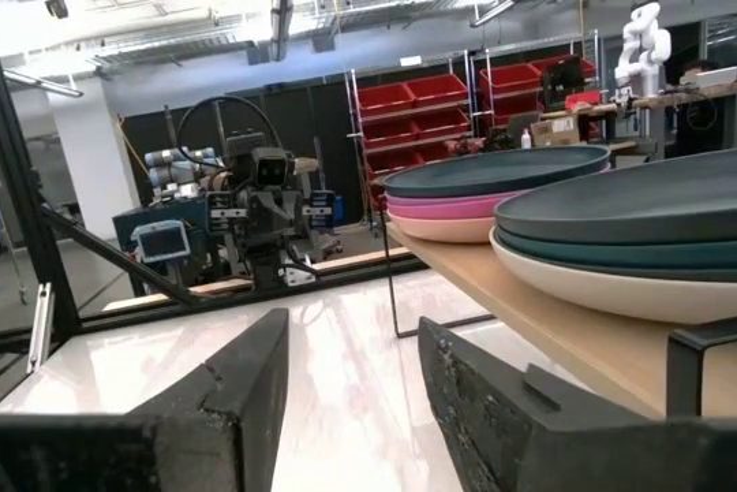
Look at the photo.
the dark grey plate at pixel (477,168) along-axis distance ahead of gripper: 320 mm
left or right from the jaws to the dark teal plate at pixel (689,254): right
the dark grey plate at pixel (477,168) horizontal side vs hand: right
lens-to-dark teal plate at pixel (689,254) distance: 158 mm
